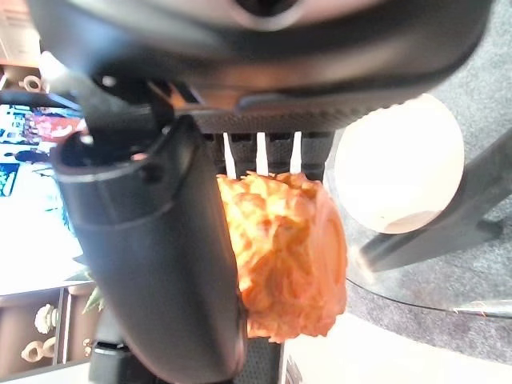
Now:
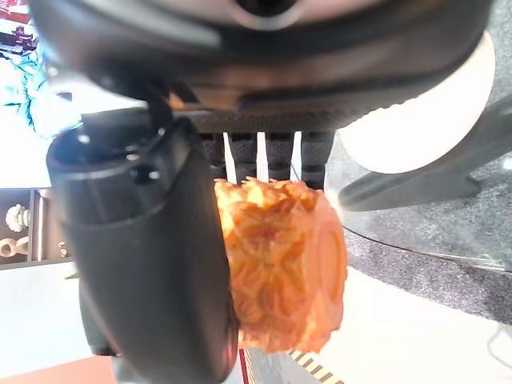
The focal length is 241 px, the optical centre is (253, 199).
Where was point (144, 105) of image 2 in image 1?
moved
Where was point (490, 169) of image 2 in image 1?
[503, 208]
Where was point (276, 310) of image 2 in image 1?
moved
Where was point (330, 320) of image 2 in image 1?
moved
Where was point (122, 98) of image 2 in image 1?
moved
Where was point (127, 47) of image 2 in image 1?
on the gripper
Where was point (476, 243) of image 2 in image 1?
out of view
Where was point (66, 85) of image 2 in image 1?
on the gripper
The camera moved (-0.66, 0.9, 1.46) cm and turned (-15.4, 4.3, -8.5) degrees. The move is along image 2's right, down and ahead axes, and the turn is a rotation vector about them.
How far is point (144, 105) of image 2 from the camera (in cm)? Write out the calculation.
In image 1: it moved, so can't triangulate
Estimated depth ≈ 5.2 cm
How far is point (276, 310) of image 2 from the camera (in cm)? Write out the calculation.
In image 1: it moved, so can't triangulate
Estimated depth ≈ 9.4 cm
